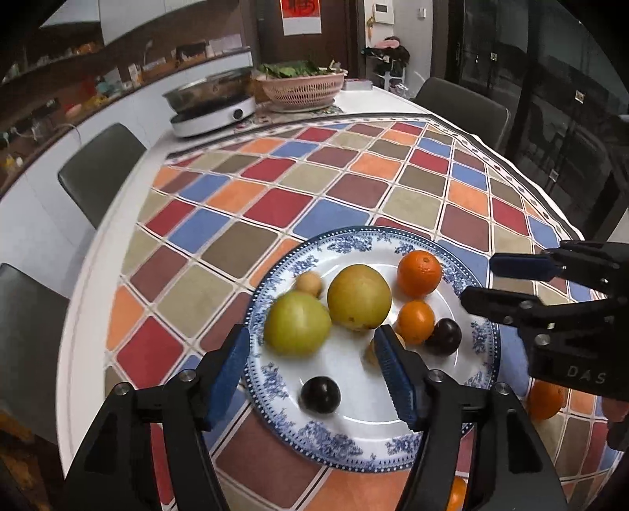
> The pan located at (211,90) to the spot at pixel (164,193), how far? Tell me briefly.
Roughly 301 millimeters in a straight line.
> Find out if the larger yellow pear located at (358,302) is farther than 100 millimeters from the camera
Answer yes or no.
Yes
> The pan located at (211,90) is further than the green-yellow pear located at (297,328) by how much? Tell me briefly.
Around 277 millimeters, I think.
> From this vantage point, how far off is the checkered tablecloth located at (314,185)? Tell me briefly.
Estimated at 322 millimeters.
> what depth is the blue-patterned white plate located at (354,444) at
Tell me briefly.
130 millimeters.
> Which is closer: the spot at pixel (164,193), the spot at pixel (432,408)? Tell me briefly.
Closer: the spot at pixel (432,408)
> What's the z-distance of the spot at pixel (517,315) from the camera? Answer in a sentence.
I'd say 88 millimeters.
